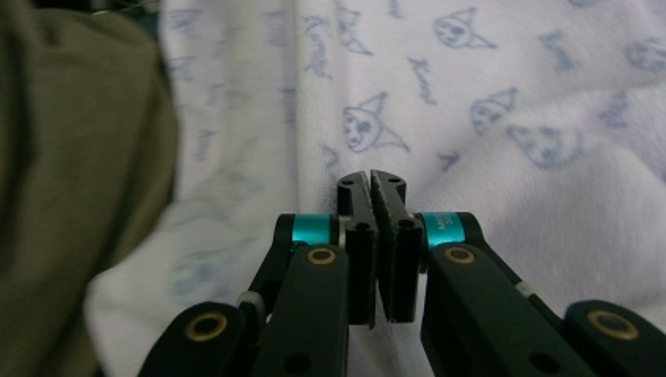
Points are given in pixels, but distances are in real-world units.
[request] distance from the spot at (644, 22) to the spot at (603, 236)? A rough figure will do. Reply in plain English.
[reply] The vector from the spot at (644, 22) to the spot at (603, 236) has a length of 13 cm.
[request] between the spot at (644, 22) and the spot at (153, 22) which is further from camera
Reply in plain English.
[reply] For the spot at (644, 22) versus the spot at (153, 22), the deeper object is the spot at (153, 22).
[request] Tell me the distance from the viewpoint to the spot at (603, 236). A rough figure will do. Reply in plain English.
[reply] The spot at (603, 236) has a depth from the camera of 9 cm.
